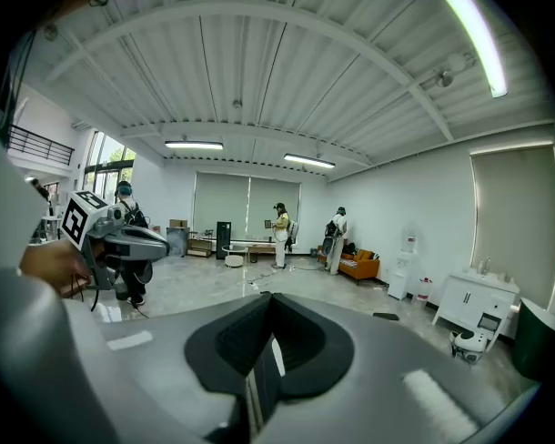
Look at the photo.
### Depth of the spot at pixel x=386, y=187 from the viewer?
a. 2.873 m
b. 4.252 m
a. 2.873 m

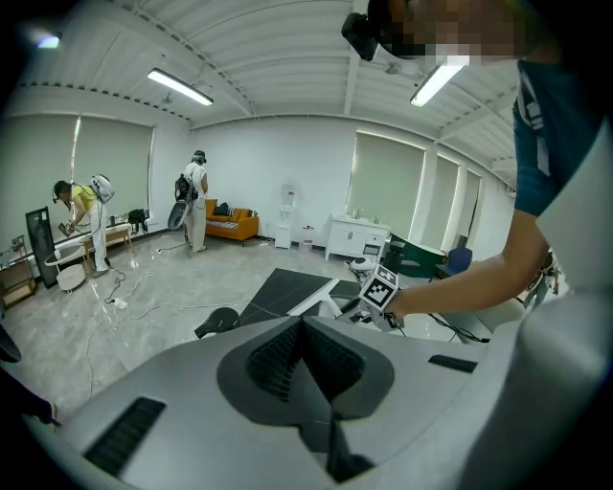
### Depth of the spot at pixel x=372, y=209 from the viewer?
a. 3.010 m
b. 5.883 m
a. 3.010 m

